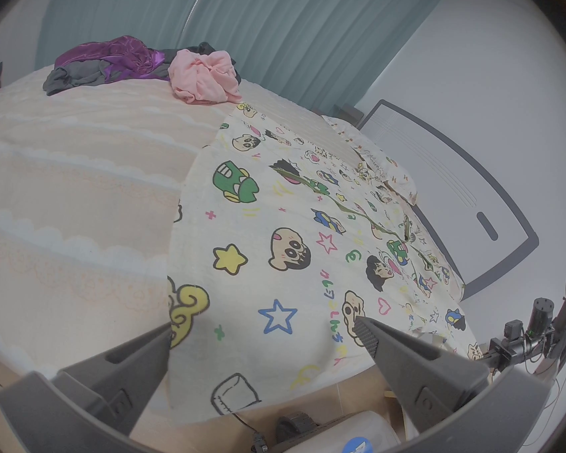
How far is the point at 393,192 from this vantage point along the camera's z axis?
30.12 inches

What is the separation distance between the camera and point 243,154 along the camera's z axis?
212 mm

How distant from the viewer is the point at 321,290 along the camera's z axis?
13.0cm

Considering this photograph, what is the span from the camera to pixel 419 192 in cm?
85.7

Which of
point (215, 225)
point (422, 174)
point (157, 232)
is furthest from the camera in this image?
point (422, 174)

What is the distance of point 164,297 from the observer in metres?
0.08

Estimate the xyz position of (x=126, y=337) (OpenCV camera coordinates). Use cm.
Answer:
(-7.7, 5.5, 5.5)

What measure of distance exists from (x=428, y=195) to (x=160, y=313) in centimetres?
117.6

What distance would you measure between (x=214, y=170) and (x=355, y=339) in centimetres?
20.0

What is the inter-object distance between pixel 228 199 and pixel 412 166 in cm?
120.2

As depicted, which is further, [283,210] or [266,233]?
[283,210]

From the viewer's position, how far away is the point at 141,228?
92mm

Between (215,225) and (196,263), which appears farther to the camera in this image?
(215,225)

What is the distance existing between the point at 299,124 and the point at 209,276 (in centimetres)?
62.1

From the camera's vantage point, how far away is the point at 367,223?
0.28 metres

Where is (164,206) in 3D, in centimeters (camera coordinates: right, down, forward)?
(-8.7, -1.6, 11.1)

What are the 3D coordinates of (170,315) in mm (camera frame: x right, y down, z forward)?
(-58, 46, 72)

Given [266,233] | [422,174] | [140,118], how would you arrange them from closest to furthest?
[266,233], [140,118], [422,174]

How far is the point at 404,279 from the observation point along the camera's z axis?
0.767ft

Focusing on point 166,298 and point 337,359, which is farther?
point 337,359

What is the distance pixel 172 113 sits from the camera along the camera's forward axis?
206mm

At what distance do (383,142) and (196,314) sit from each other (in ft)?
4.80
